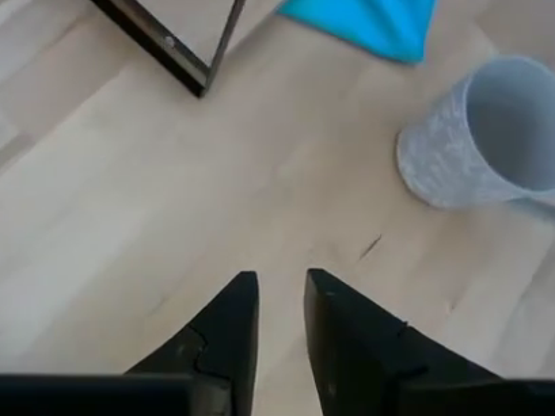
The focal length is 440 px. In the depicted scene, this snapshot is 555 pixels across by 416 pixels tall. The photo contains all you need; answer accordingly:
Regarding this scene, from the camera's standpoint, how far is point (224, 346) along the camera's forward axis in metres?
0.067

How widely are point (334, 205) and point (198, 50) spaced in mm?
160

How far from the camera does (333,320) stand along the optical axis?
78 mm

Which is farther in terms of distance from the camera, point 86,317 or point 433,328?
point 433,328

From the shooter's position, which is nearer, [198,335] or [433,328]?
[198,335]

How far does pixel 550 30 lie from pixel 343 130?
283 millimetres

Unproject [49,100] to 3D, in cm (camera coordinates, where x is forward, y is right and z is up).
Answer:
(30.4, -16.5, 7.8)

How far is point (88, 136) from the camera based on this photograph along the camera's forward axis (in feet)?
1.013

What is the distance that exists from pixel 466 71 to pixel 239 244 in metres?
0.285

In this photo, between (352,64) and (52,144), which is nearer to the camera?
(52,144)

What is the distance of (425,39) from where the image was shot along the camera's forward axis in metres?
0.431

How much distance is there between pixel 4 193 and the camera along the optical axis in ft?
0.923

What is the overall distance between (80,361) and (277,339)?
0.457 ft

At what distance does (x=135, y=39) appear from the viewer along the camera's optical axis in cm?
33.4

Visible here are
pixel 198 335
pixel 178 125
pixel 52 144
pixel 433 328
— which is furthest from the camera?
pixel 433 328

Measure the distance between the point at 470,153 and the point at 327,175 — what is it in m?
0.107

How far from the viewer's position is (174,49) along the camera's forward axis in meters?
0.309

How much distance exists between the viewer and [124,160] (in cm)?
31.4

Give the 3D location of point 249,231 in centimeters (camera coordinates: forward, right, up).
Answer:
(33.6, -2.3, -1.8)

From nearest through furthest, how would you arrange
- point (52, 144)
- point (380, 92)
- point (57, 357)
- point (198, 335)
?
point (198, 335) → point (57, 357) → point (52, 144) → point (380, 92)

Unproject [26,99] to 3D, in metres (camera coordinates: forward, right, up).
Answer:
(0.298, -0.180, 0.078)

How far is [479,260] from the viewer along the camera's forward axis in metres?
0.404

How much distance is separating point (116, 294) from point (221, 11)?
0.215 m
